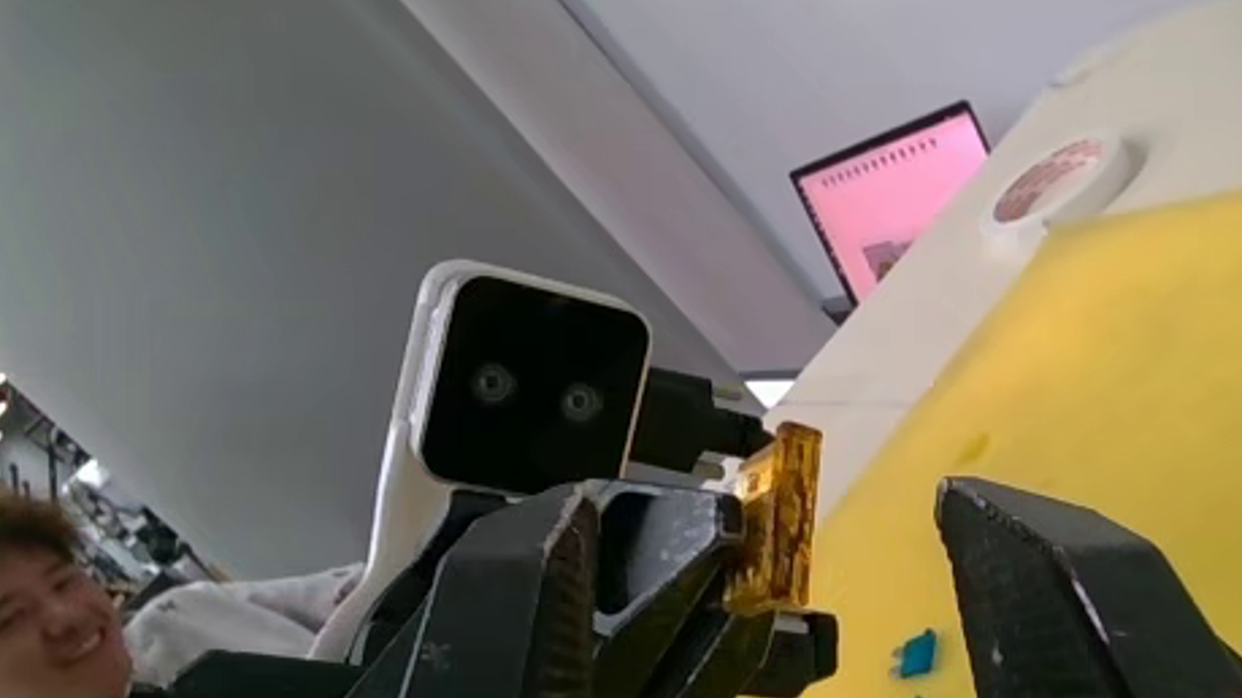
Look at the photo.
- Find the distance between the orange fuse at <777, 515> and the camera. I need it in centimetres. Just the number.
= 11
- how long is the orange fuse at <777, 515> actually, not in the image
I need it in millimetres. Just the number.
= 19
